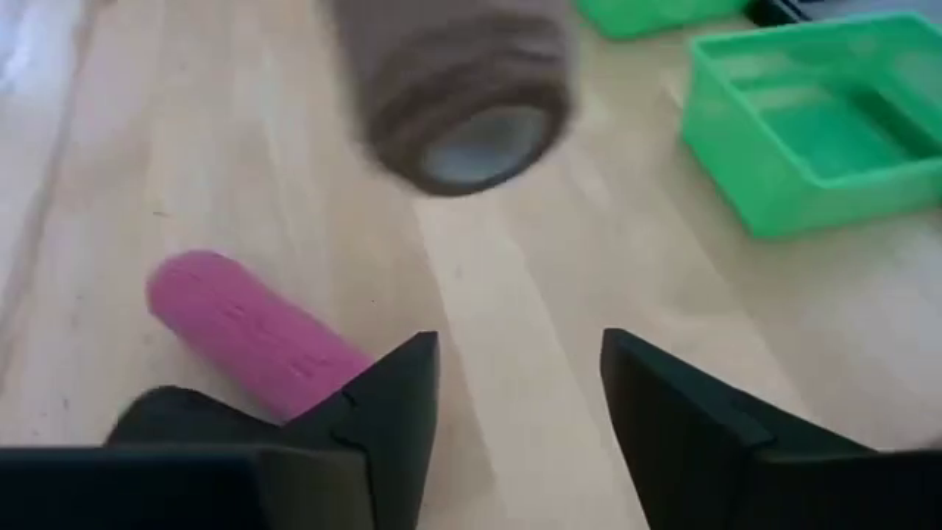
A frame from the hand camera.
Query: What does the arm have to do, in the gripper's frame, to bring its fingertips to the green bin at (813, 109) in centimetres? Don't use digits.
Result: twenty-one centimetres to the right / four centimetres up / twenty-three centimetres forward
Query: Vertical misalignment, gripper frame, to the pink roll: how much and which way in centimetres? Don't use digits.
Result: three centimetres down
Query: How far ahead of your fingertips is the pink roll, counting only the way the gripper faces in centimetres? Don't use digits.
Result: five centimetres
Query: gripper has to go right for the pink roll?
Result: no
